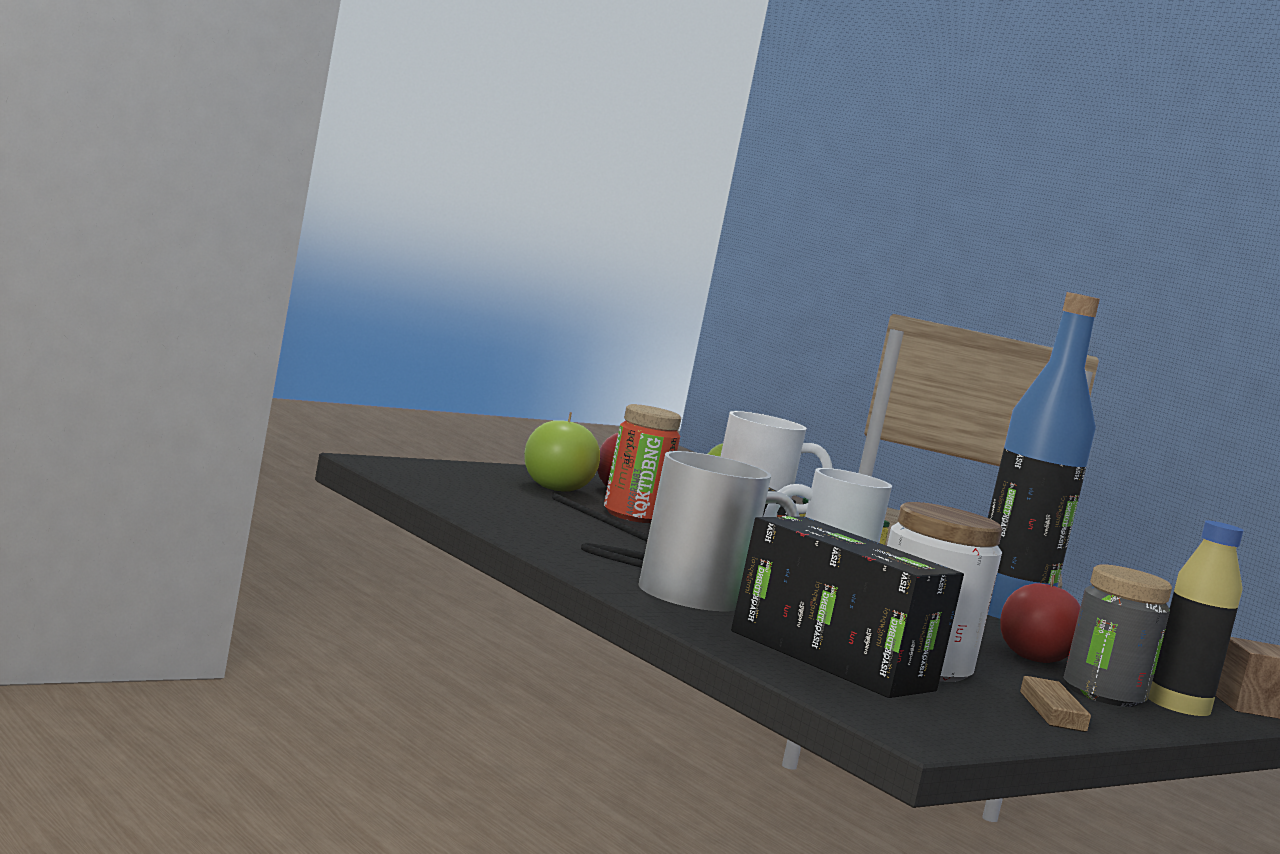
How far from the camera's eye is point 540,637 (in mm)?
3944

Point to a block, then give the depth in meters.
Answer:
(1055,704), 1.326 meters

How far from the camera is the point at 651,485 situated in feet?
5.730

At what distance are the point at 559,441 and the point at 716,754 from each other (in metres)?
1.719

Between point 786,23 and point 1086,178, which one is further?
point 786,23

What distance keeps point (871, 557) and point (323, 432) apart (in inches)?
182.88

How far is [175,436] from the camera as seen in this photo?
307.9 cm

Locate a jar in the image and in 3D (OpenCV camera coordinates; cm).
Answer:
(640,461), at (0.0, 3.3, 174.1)

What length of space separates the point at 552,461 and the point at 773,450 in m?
0.222

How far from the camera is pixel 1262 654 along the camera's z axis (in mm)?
1475

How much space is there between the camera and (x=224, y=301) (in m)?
3.075

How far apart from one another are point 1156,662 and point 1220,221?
12.664ft

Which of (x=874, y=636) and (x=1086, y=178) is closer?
(x=874, y=636)

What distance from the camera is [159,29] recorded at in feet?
9.493

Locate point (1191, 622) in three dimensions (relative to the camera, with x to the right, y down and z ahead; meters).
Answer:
(0.436, 0.155, 1.432)

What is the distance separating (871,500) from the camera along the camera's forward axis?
1.540 meters

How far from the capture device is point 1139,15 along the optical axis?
5318 millimetres

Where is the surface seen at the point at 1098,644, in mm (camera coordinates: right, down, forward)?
(358, 170, 1415)

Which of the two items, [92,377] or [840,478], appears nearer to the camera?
[840,478]
